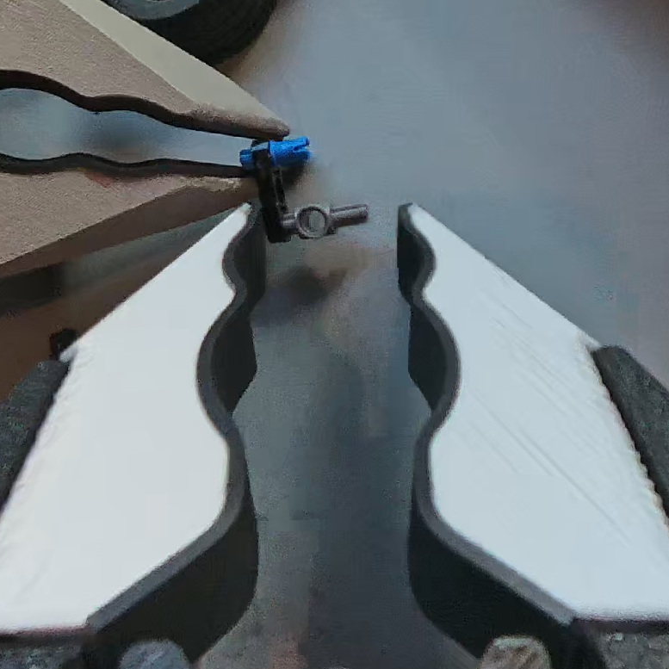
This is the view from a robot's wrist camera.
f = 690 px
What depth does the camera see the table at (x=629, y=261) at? Around 140 millimeters
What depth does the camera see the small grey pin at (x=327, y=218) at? Around 157 millimeters
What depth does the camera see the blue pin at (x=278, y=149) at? Around 150 millimeters
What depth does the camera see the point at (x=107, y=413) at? Around 86 millimeters
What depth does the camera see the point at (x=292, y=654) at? Around 150 millimeters
